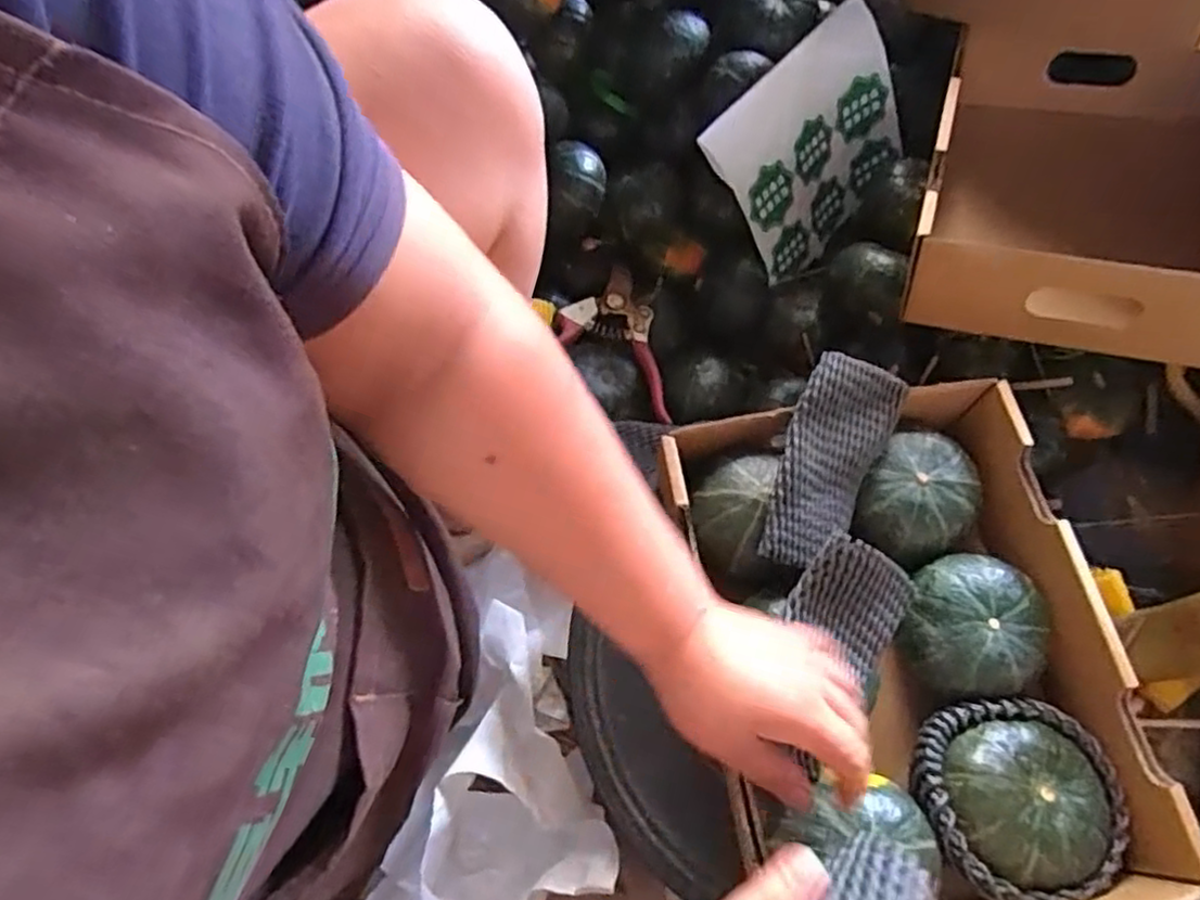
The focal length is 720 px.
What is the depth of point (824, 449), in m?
0.48
